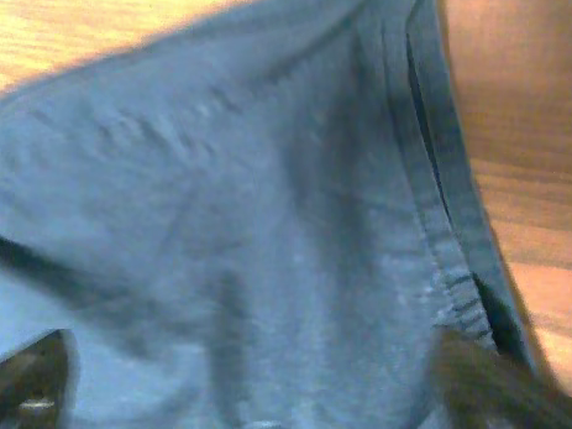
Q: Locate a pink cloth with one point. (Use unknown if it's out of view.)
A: unknown
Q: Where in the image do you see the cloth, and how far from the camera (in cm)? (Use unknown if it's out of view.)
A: (226,241), 20.8 cm
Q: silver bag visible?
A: no
